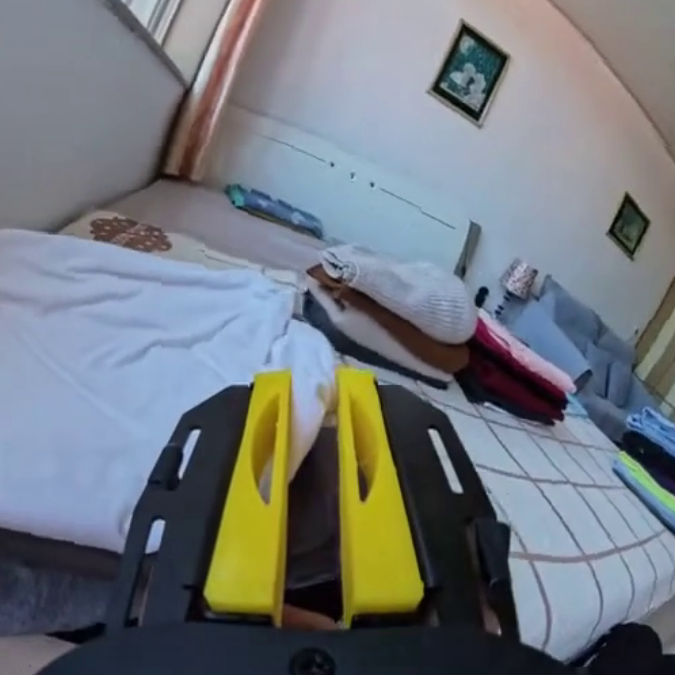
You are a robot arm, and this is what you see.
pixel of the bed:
(x=590, y=514)
